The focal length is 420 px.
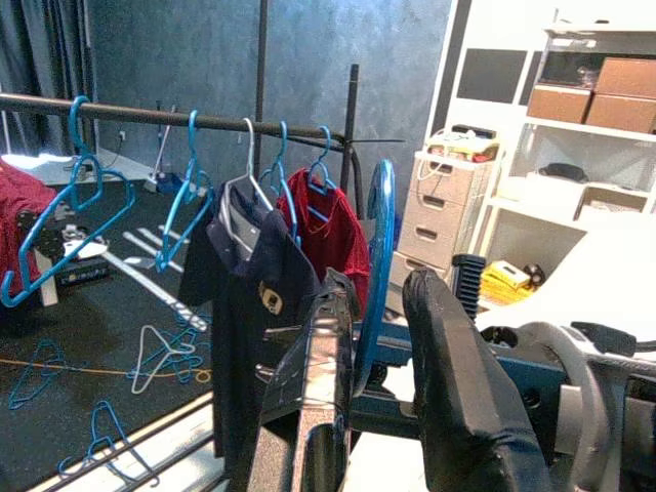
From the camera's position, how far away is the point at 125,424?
102.2cm

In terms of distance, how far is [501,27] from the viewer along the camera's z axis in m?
1.592

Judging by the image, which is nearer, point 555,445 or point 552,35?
point 555,445

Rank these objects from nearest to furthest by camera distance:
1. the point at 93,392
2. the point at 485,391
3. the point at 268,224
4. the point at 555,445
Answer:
the point at 485,391
the point at 555,445
the point at 268,224
the point at 93,392

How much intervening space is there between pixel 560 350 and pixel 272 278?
0.488m

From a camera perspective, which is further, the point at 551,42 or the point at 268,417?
the point at 551,42

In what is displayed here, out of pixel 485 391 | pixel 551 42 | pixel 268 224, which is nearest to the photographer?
pixel 485 391

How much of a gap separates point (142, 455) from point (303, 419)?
43.32 inches

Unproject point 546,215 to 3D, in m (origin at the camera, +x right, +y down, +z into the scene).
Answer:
(0.739, -0.100, 1.409)

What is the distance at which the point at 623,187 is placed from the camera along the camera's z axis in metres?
1.430

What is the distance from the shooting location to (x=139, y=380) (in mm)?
1155

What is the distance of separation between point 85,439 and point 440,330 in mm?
1161

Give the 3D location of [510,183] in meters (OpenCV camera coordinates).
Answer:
(0.703, -0.238, 1.607)

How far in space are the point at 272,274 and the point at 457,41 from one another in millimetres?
1526

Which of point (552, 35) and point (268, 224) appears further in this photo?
point (552, 35)

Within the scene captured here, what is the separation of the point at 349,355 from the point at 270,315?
1.923ft

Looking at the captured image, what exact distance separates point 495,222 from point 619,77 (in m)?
0.651

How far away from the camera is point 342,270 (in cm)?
68.1

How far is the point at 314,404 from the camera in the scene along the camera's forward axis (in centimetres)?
6.4

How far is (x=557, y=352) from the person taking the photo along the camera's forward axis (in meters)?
0.149

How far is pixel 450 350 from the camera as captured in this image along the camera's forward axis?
72 millimetres

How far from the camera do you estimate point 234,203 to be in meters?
0.690

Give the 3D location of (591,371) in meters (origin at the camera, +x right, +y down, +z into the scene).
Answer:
(0.086, 0.041, 0.135)
